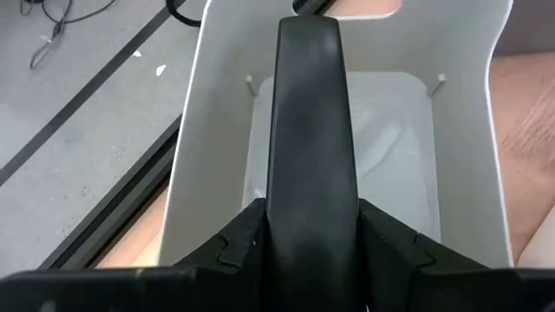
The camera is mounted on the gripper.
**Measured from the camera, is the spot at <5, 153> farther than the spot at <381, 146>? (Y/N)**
Y

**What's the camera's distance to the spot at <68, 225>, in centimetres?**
112

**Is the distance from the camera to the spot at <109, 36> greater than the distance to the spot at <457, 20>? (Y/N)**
Y

